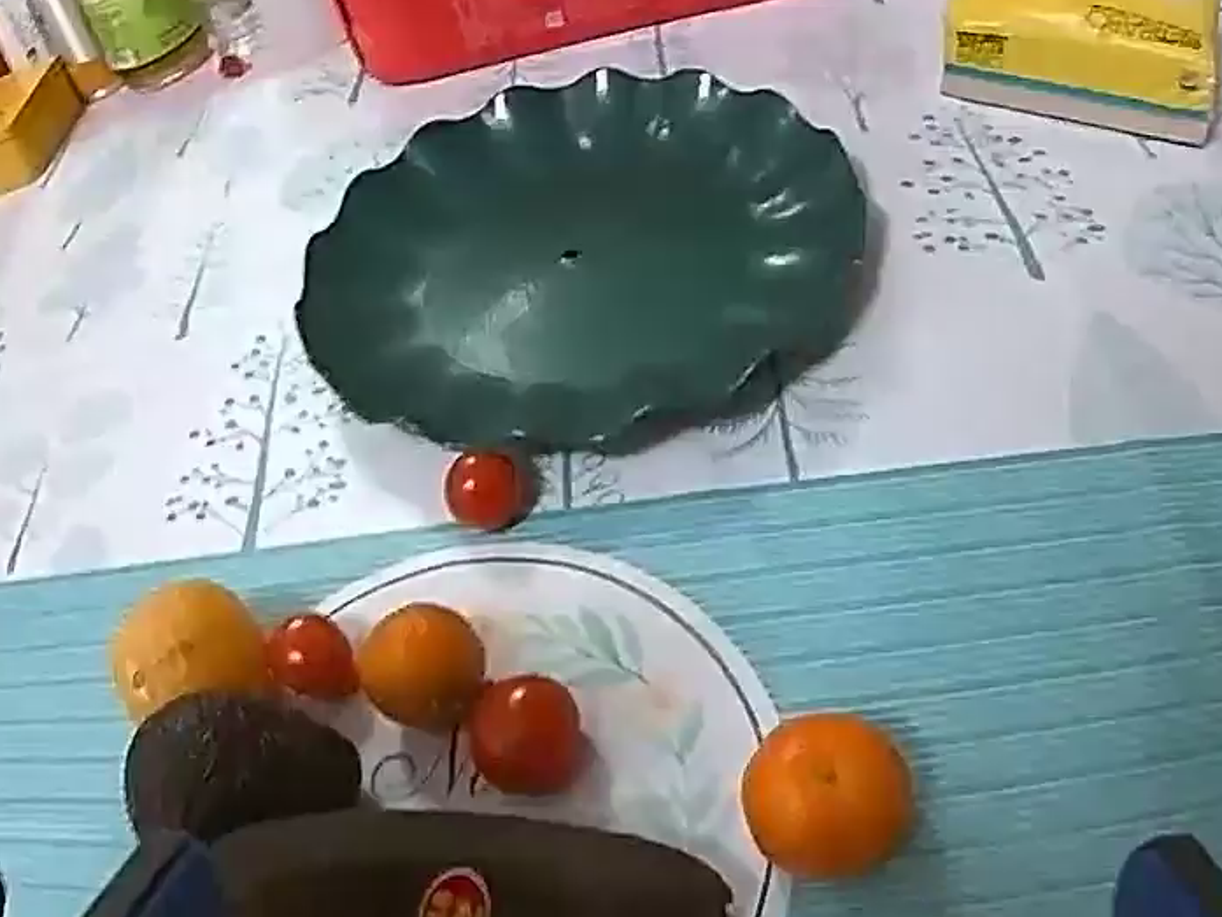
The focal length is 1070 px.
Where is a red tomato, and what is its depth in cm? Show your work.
Position in the image: (525, 730)
Edge pixels: (512, 678), (537, 792)
Size in pixels = sqrt((537 - 512)**2 + (792 - 678)**2) = 117 px
Actual size ~ 3.5 cm
Distance = focal length * actual size / size in pixels = 1070 * 3.5 / 117 = 32.0 cm
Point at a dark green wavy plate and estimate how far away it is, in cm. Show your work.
Position in the image: (582, 262)
Edge pixels: (316, 366), (847, 158)
Size in pixels = sqrt((847 - 316)**2 + (366 - 158)**2) = 570 px
Actual size ~ 23.8 cm
Distance = focal length * actual size / size in pixels = 1070 * 23.8 / 570 = 44.7 cm
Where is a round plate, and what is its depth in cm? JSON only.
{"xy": [670, 705], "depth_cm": 33.0}
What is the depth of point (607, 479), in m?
0.385
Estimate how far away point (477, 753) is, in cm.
30.9
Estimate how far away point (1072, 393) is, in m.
0.377
